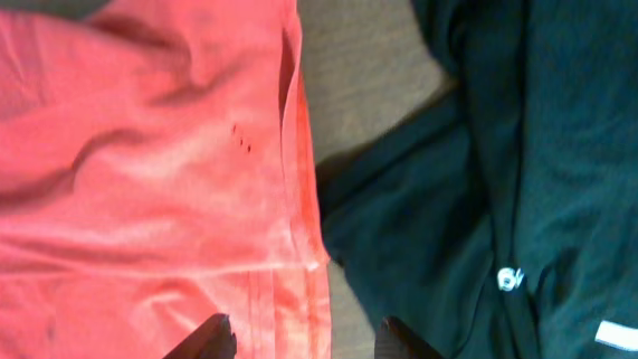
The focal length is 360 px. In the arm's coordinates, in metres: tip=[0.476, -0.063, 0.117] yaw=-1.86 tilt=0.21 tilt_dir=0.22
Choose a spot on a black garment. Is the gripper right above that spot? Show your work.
Black garment: pixel (513, 182)
Spot straight below the gripper: (325, 215)
Offset right in the picture ≈ 0.092 m
Offset up in the picture ≈ 0.022 m
Picture right, in the arm's axes = (cos(yaw), sin(yaw)) = (cos(-1.86), sin(-1.86)) = (-0.285, -0.958)
Picture up, in the arm's axes = (-sin(yaw), cos(yaw)) = (0.958, -0.285)
Move = offset right × picture right + offset up × picture up = 0.092 × (-0.285, -0.958) + 0.022 × (0.958, -0.285) = (-0.005, -0.094) m
New position = tip + move = (0.476, -0.063) + (-0.005, -0.094) = (0.471, -0.157) m
Length of the move = √((-0.005)² + (-0.094)²) = 0.094 m
Lined up (within 0.02 m)? 0.094 ≥ 0.02, so no
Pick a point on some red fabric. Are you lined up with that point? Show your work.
Red fabric: pixel (133, 213)
Spot straight below the gripper: (325, 215)
Offset right in the picture ≈ -0.115 m
Offset up in the picture ≈ -0.003 m
Picture right, in the arm's axes = (cos(yaw), sin(yaw)) = (cos(-1.86), sin(-1.86)) = (-0.285, -0.958)
Picture up, in the arm's axes = (-sin(yaw), cos(yaw)) = (0.958, -0.285)
Move = offset right × picture right + offset up × picture up = -0.115 × (-0.285, -0.958) + (-0.003) × (0.958, -0.285) = (0.030, 0.111) m
New position = tip + move = (0.476, -0.063) + (0.030, 0.111) = (0.506, 0.048) m
Length of the move = √(0.030² + 0.111²) = 0.115 m
Lined up (within 0.02 m)? 0.115 ≥ 0.02, so no
